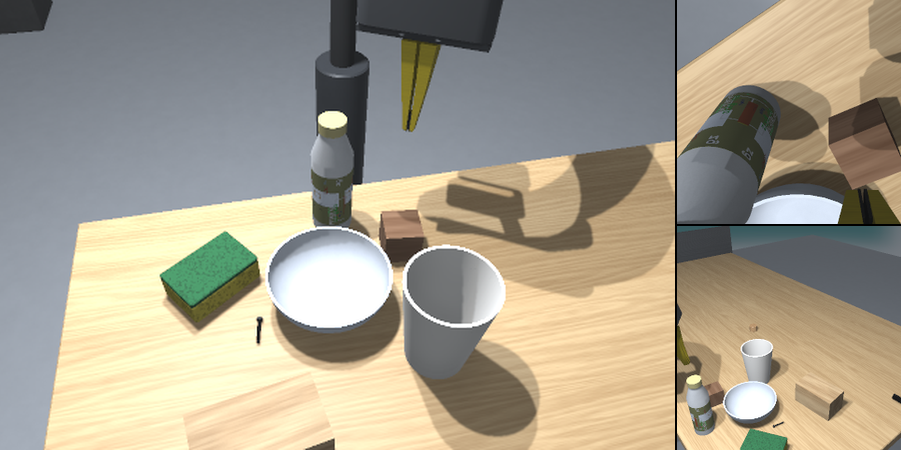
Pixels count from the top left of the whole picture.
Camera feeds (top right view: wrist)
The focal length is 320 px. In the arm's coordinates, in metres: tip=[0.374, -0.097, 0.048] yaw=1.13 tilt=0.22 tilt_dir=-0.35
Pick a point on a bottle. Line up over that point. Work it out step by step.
Bottle: at (713, 179)
Spot straight below the gripper: (844, 79)
Offset right in the image: about -0.065 m
Offset up in the image: about -0.010 m
Image right, in the arm's axes = (cos(yaw), sin(yaw)) = (cos(1.13), sin(1.13)) = (0.427, 0.904)
Image up, in the arm's axes = (-sin(yaw), cos(yaw)) = (-0.904, 0.427)
Move = offset right * image right + offset up * image up = -0.065 * (0.427, 0.904) + (-0.010) * (-0.904, 0.427) = (-0.019, -0.063) m
Goal = tip + move = (0.374, -0.097) + (-0.019, -0.063) = (0.355, -0.160) m
Distance to move = sqrt((-0.019)^2 + (-0.063)^2) = 0.066 m
Lined up to begin with (within 0.02 m)? 0.066 >= 0.02, so no
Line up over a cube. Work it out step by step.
Cube: at (864, 144)
Spot straight below the gripper: (844, 79)
Offset right in the image: about 0.012 m
Offset up in the image: about -0.033 m
Image right, in the arm's axes = (cos(yaw), sin(yaw)) = (cos(1.13), sin(1.13)) = (0.427, 0.904)
Image up, in the arm's axes = (-sin(yaw), cos(yaw)) = (-0.904, 0.427)
Move = offset right * image right + offset up * image up = 0.012 * (0.427, 0.904) + (-0.033) * (-0.904, 0.427) = (0.035, -0.003) m
Goal = tip + move = (0.374, -0.097) + (0.035, -0.003) = (0.409, -0.100) m
Distance to move = sqrt(0.035^2 + (-0.003)^2) = 0.035 m
Lined up to begin with (within 0.02 m)? 0.035 >= 0.02, so no
